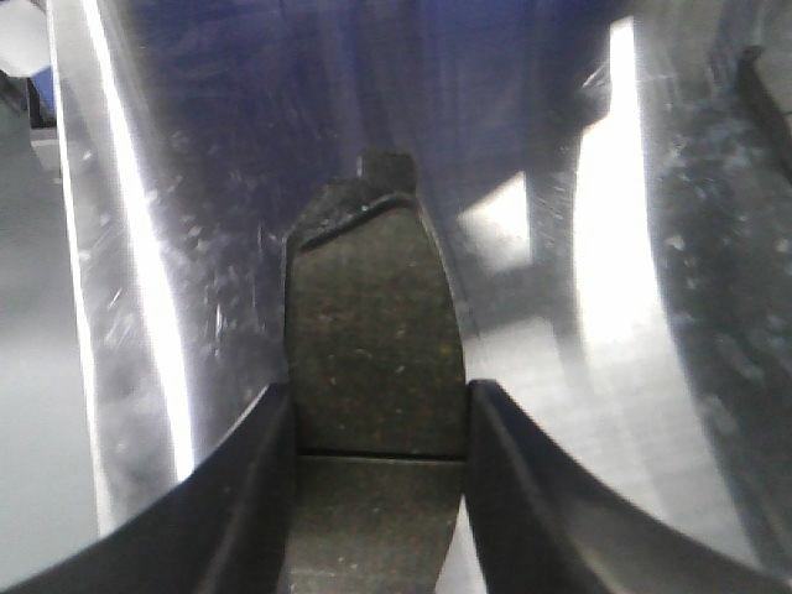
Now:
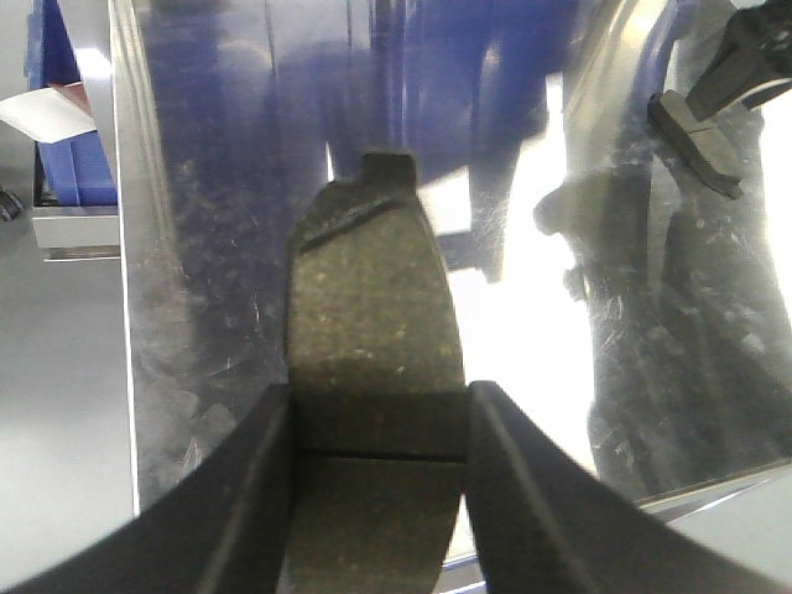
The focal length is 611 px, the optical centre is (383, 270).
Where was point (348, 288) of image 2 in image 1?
moved
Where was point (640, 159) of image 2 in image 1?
[717, 152]
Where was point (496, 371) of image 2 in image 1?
hidden
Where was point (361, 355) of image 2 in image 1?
moved
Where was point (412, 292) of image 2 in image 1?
moved
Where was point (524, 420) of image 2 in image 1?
on the gripper
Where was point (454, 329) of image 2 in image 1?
moved
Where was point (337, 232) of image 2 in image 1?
moved
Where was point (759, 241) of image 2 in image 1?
out of view
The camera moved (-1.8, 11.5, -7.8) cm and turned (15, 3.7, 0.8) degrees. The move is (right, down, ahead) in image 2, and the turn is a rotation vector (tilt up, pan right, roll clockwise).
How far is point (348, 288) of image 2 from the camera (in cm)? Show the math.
Match in image 1: it moved, so can't triangulate
Depth ≈ 11.1 cm
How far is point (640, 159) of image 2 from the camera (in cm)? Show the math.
Match in image 1: (717, 152)
Lens distortion: small
Corrected for the turn = (717, 152) rotated by (-15, -3.7, -0.8) degrees = (662, 311)
Parallax in y = 311 - 159 = 152 px
Pixels from centre = 311 - 270 = 41 px
Depth = (focal length * move down - pixels from centre * move ahead) / parallax = (611 * 11.5 - 41 * (-7.8)) / 152 = (7026.5 - (-319.8)) / 152 = 7346.3 / 152 = 48.3 cm
